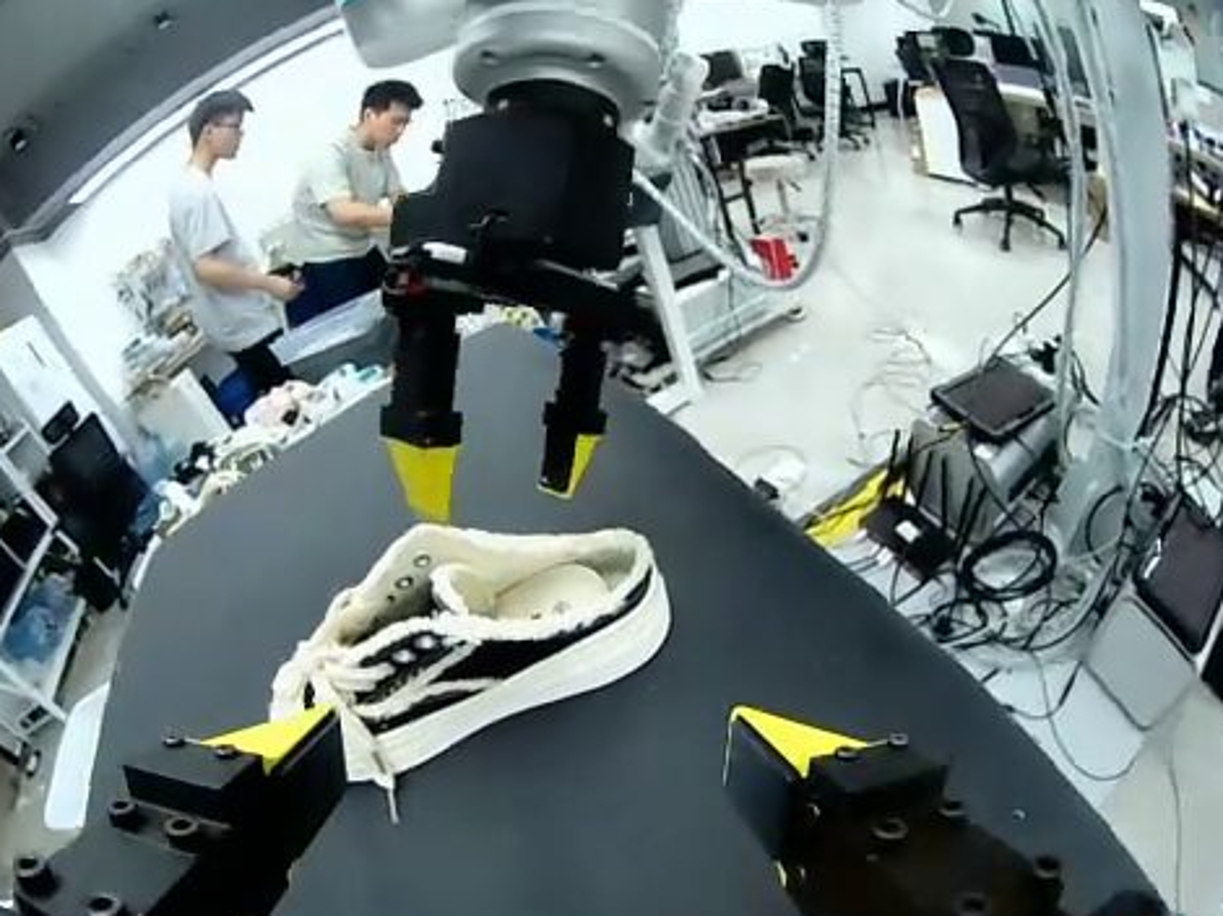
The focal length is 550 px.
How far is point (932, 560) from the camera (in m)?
0.899
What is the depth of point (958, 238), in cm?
190.6
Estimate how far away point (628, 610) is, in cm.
28.3
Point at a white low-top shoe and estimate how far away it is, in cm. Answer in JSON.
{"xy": [482, 641], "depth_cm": 25.0}
